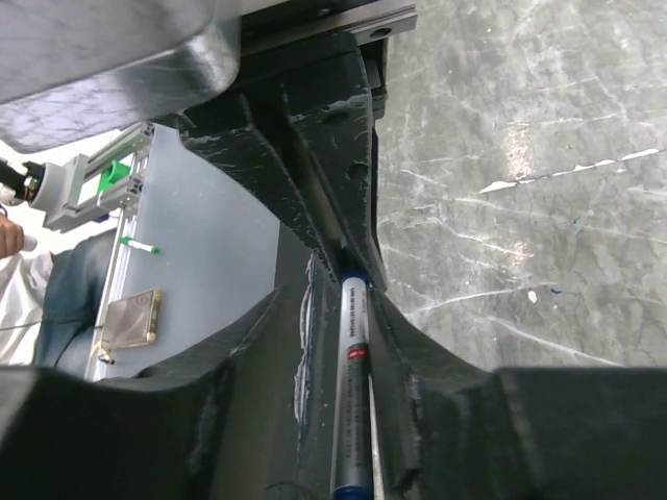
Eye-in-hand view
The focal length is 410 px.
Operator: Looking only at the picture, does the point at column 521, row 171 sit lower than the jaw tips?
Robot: no
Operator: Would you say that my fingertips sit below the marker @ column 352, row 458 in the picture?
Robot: no
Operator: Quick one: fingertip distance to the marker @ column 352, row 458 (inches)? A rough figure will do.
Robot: 2 in
